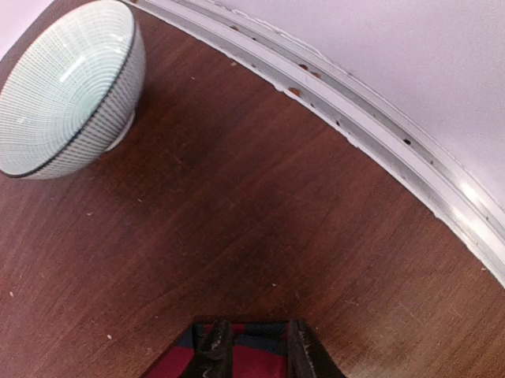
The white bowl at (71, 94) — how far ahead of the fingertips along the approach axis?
Around 9.6 centimeters
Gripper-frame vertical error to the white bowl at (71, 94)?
8.8 centimeters up
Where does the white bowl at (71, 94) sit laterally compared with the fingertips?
12.8 centimeters left
